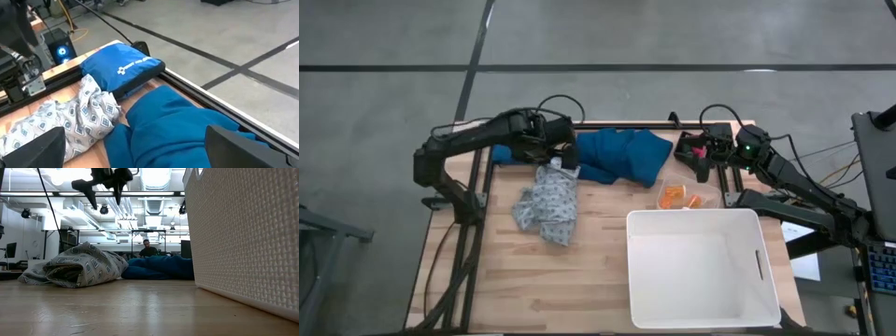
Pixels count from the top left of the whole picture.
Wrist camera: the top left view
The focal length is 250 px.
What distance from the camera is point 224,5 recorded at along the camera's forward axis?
355.1 centimetres

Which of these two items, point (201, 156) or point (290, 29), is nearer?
point (201, 156)

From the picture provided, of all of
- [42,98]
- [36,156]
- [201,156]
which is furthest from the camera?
[42,98]

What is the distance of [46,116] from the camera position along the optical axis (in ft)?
1.564

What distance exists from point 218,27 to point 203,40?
0.352 m

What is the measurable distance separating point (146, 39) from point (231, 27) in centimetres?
100.1

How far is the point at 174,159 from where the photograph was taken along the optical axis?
33.4cm

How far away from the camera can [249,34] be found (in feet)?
8.883

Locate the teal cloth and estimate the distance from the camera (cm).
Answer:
[179,153], 34.2 cm

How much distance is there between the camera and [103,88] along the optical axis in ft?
1.918

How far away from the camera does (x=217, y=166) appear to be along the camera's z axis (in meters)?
0.098

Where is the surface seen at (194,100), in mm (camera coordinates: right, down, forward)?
(96, 36, 558)

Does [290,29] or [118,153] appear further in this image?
[290,29]

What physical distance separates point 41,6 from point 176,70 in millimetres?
3608

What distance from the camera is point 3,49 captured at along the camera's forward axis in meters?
0.619

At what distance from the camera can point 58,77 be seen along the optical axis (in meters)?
0.772

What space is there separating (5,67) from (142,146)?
460mm

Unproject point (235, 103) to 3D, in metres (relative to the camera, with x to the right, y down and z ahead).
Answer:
(0.611, 0.146, 1.868)
